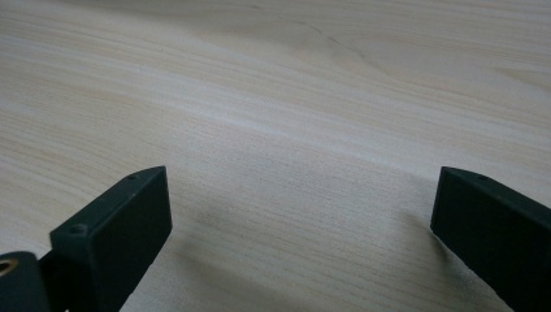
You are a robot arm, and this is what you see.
### If I'm looking through this camera, how far away is the surface at (497, 47)?
A. 13.3 inches B. 24.0 inches C. 7.3 inches D. 4.1 inches
C. 7.3 inches

### Need to know how much deeper the surface at (181, 55) is than the surface at (399, 186).
A. 0.5 inches B. 1.1 inches C. 5.3 inches D. 2.4 inches
D. 2.4 inches

### Q: distance between the surface at (497, 47) and the surface at (186, 168)?
A. 8.4 inches B. 5.2 inches
A. 8.4 inches

### Please determine how far apart the surface at (502, 126) and the surface at (181, 55) are.
A. 14.3 inches B. 8.1 inches
B. 8.1 inches

### What distance is the surface at (502, 126) from the camera at?
A. 8.6 inches B. 4.3 inches C. 6.1 inches
C. 6.1 inches

### Judging from the image, how far is the surface at (155, 35) from the surface at (399, 186)?
A. 11.4 inches B. 8.0 inches C. 16.2 inches
B. 8.0 inches

### i need the depth for the surface at (155, 35)
A. 2.1 inches B. 8.5 inches C. 4.2 inches
B. 8.5 inches

### So how far away from us is the surface at (186, 168) in this picture?
A. 12.3 inches B. 6.1 inches
B. 6.1 inches

